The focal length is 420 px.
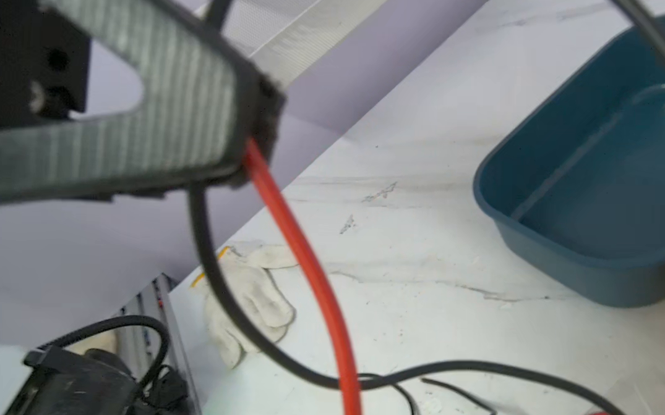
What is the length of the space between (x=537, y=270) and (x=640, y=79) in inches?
8.11

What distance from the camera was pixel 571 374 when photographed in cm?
25.7

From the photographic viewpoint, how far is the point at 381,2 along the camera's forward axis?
20.83 inches

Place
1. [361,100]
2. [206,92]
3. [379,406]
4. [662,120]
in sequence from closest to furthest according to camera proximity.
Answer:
1. [206,92]
2. [379,406]
3. [662,120]
4. [361,100]

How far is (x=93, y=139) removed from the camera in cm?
6.3

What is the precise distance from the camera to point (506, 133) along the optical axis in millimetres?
459

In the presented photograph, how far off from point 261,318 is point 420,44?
50.8cm

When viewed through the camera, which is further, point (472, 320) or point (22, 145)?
point (472, 320)

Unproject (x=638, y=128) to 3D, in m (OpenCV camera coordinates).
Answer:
(0.277, -0.067, 0.358)

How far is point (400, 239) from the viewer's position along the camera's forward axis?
1.420 feet

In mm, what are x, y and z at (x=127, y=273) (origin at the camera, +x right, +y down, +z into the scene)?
(-298, 95, 640)

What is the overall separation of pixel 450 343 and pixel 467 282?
0.056 m

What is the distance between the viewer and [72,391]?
0.311 m

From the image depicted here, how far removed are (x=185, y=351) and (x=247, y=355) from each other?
10.4 cm

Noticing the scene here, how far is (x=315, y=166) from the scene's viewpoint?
0.637 metres

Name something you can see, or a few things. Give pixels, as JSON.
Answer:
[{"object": "red-orange cable", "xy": [343, 350]}]

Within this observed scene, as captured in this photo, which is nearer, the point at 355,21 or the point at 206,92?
the point at 206,92

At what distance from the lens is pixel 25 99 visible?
10.2cm
